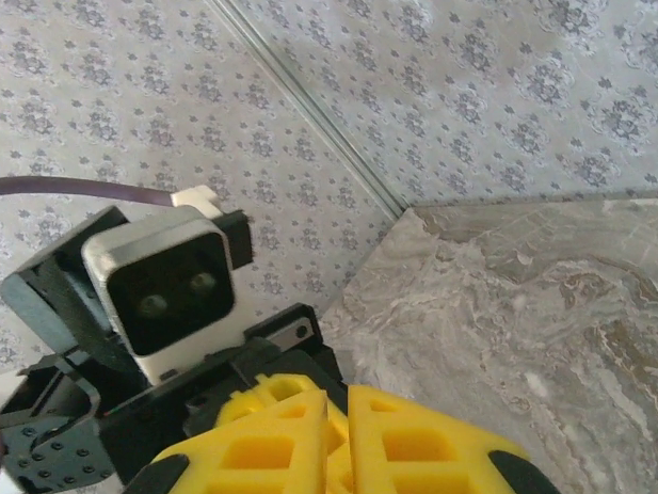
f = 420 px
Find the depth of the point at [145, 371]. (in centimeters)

around 17.0 centimetres

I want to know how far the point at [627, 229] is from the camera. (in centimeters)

around 45.0 centimetres

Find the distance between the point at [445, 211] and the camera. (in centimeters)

around 74.6 centimetres

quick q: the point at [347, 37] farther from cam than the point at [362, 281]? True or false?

false

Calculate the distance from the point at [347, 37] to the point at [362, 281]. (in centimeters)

around 40.5 centimetres

